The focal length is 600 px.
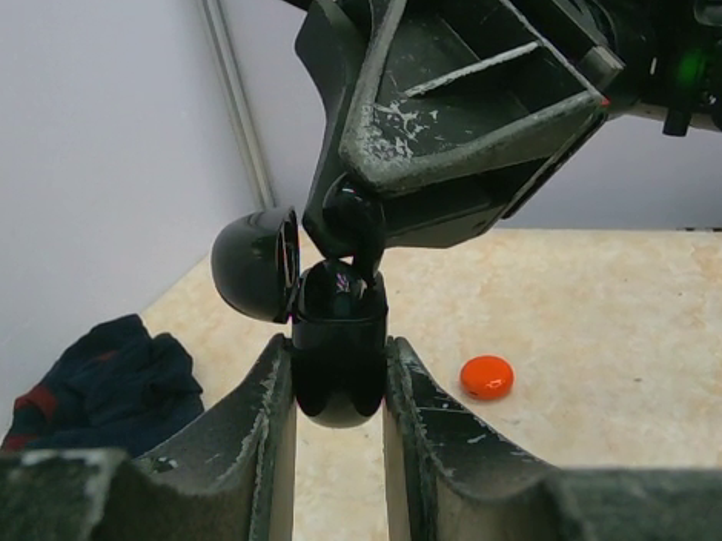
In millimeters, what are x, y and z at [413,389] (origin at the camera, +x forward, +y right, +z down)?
(111, 10, 22)

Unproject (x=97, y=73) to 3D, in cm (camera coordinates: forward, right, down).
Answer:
(72.7, -32.5, -24.4)

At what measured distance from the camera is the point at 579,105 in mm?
155

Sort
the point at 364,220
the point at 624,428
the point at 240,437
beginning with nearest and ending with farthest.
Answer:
the point at 240,437 → the point at 364,220 → the point at 624,428

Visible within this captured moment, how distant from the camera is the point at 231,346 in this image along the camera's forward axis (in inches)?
28.00

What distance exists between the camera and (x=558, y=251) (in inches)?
29.74

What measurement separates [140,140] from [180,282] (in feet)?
0.69

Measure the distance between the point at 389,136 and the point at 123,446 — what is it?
49.3 cm

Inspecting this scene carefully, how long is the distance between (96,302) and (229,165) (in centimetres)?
33.6

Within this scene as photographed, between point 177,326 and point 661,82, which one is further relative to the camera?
point 177,326

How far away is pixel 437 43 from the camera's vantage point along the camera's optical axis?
0.17m

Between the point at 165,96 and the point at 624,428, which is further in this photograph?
the point at 165,96

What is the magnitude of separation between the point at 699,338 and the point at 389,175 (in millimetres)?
558

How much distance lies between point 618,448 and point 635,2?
14.00 inches

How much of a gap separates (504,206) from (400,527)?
108mm

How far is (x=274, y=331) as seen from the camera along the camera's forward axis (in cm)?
72.0

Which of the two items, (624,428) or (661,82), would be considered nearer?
(661,82)

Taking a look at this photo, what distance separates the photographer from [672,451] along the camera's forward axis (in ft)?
1.55

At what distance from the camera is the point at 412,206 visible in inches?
6.11

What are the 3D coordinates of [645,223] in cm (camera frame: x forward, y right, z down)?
(82.5, 38.6, -6.3)

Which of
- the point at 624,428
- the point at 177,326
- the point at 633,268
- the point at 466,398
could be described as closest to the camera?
the point at 624,428

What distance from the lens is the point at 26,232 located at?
657mm

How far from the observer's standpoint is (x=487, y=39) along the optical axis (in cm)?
17.3
